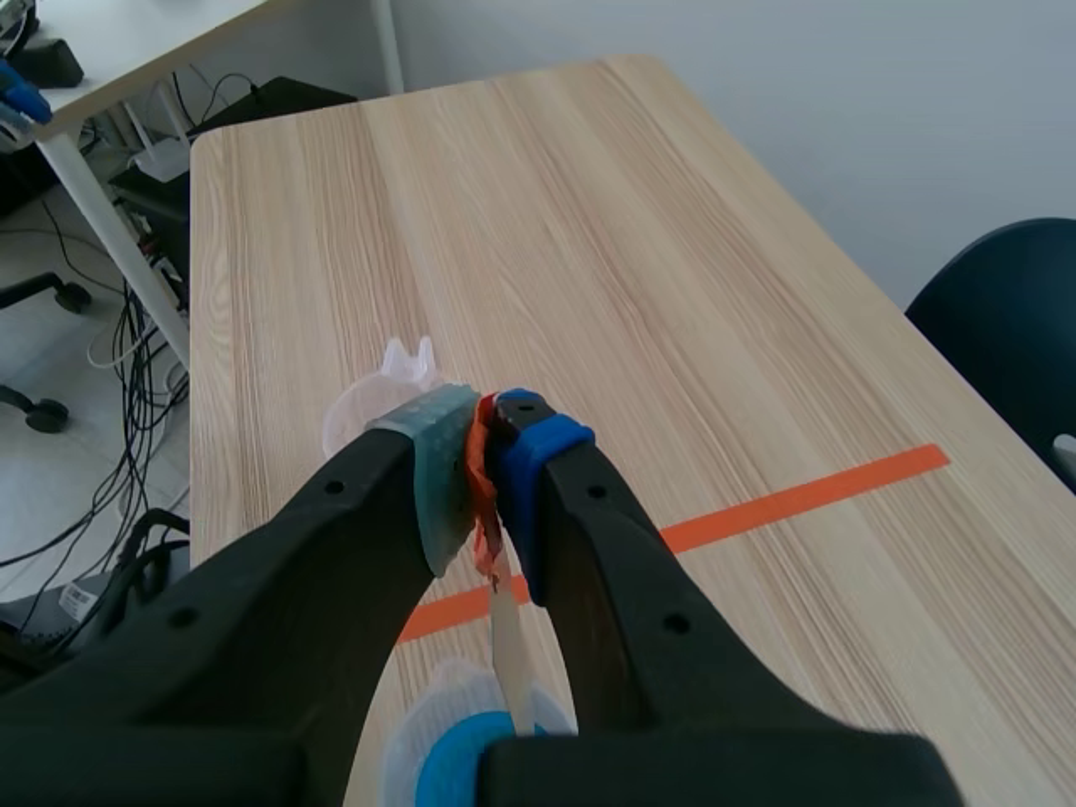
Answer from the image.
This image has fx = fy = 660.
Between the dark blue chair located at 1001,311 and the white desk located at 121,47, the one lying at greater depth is the white desk.
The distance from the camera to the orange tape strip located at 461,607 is 0.423 m.
